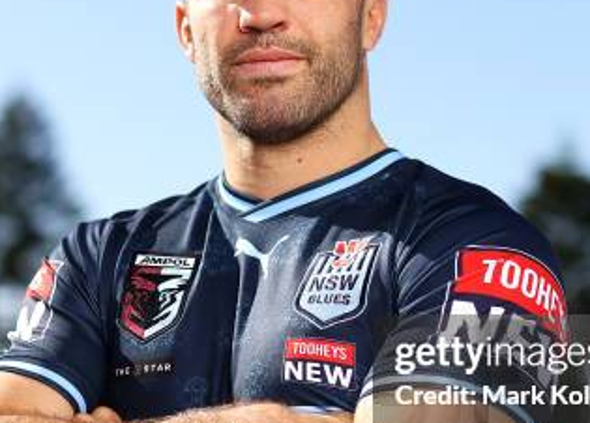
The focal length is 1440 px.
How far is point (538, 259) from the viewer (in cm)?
358

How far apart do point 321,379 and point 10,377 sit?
0.87 m

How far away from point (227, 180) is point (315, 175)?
0.28 meters

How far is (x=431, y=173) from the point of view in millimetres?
3857

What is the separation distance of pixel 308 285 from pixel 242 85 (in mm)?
582

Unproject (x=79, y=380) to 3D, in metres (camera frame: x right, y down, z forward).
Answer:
(-0.57, 0.45, 3.78)

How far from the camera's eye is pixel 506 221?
12.0ft

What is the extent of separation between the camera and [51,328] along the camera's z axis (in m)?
3.88

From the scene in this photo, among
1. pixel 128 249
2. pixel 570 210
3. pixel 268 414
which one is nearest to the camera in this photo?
pixel 268 414

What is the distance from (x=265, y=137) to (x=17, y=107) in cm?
3301

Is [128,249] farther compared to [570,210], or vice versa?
[570,210]

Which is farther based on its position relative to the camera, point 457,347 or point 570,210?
point 570,210

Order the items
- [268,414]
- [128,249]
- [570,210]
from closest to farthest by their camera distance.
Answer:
1. [268,414]
2. [128,249]
3. [570,210]

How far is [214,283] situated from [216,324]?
0.13 metres

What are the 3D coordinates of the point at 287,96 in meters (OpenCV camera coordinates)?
(-0.02, -0.30, 3.81)

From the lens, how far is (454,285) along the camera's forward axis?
3487mm

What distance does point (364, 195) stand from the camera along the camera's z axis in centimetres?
382

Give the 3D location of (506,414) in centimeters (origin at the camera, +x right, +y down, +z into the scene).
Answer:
(48, 46, 328)

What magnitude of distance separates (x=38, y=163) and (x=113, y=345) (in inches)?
1266

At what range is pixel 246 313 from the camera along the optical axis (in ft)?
12.1

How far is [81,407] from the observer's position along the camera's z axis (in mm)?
3743

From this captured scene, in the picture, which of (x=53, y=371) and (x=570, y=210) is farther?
(x=570, y=210)

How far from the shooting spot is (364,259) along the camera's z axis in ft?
12.0
